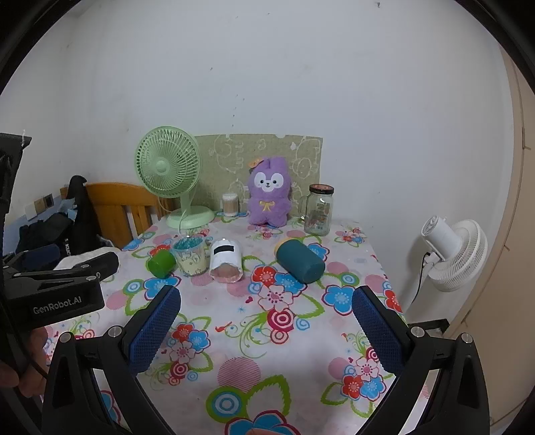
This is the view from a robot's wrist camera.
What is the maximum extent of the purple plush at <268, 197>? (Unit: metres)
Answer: 0.220 meters.
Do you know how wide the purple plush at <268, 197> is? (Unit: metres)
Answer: 0.134 meters.
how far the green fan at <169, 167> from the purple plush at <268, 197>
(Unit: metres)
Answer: 0.307 meters.
